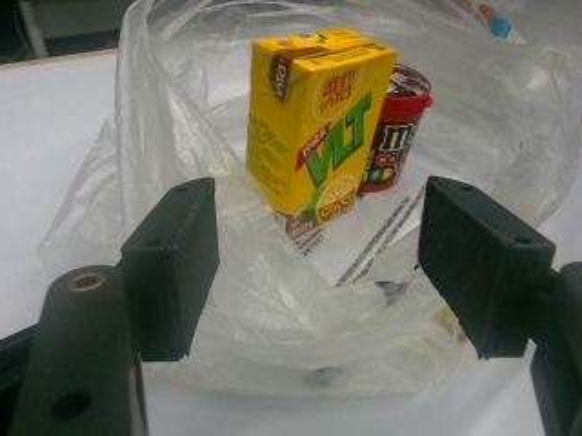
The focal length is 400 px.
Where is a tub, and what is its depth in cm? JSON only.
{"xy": [397, 128], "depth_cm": 24.8}
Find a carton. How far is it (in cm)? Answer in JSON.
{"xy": [319, 137], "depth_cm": 19.8}
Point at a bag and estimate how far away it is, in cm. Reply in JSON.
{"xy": [182, 109], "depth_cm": 14.3}
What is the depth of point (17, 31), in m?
1.572
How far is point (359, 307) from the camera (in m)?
0.153
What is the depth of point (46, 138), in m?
0.290
